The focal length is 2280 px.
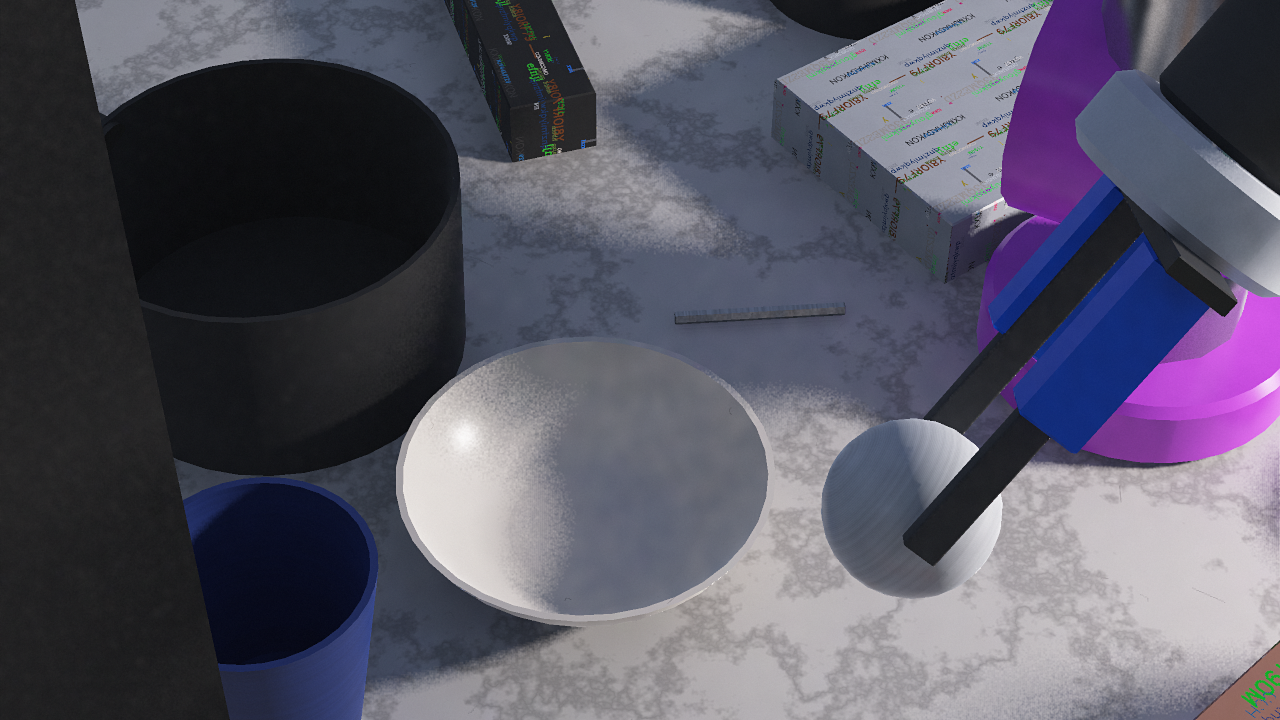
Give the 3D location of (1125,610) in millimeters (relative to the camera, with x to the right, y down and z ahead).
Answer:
(198, 102, 930)

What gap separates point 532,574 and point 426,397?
0.11 meters

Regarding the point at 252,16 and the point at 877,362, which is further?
the point at 252,16

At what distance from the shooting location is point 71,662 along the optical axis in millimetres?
622

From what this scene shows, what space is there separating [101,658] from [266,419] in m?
0.33

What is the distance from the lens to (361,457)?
988 mm

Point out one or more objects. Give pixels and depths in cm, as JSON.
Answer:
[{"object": "ball", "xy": [893, 500], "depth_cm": 67.2}]

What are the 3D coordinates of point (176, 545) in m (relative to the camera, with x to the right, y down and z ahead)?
(-0.125, 0.050, 0.616)

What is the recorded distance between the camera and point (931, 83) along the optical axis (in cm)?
110.9

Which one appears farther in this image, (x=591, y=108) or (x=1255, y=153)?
(x=591, y=108)

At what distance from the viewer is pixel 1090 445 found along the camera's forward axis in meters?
0.98

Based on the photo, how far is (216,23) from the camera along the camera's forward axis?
1.20 m

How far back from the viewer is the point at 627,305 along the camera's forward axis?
1.05 m

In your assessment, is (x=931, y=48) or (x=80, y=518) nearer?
(x=80, y=518)

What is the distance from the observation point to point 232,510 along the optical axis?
0.86 meters

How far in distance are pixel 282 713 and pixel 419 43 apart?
1.537ft

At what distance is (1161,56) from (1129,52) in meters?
0.02

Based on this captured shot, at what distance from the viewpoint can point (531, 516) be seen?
0.96 m
